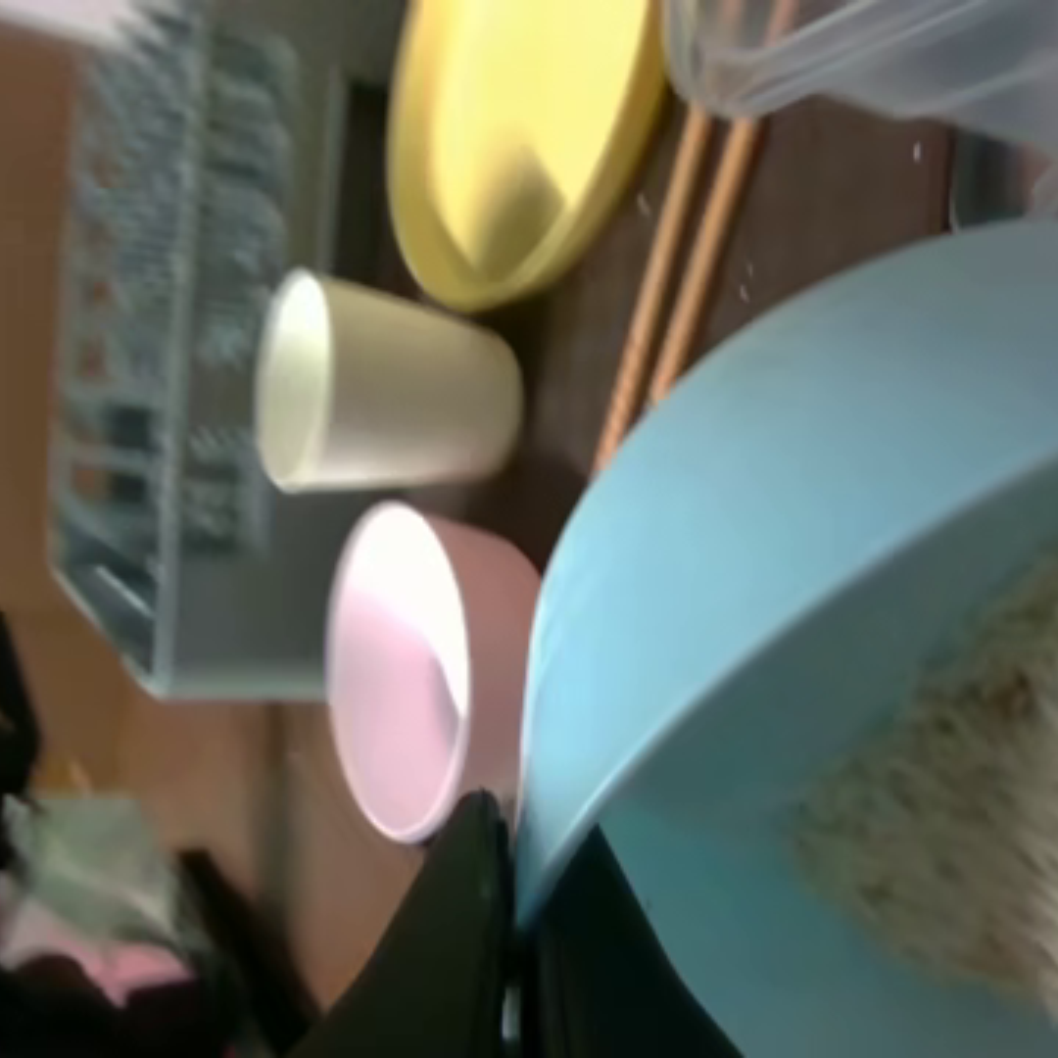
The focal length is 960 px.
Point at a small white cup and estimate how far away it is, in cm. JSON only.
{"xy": [389, 386], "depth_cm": 32.6}
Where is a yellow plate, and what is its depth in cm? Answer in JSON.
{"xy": [527, 77], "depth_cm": 36.5}
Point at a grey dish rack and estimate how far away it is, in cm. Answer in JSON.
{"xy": [195, 553], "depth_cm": 45.3}
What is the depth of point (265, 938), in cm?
61.4
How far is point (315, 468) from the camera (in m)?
0.327
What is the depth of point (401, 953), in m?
0.065
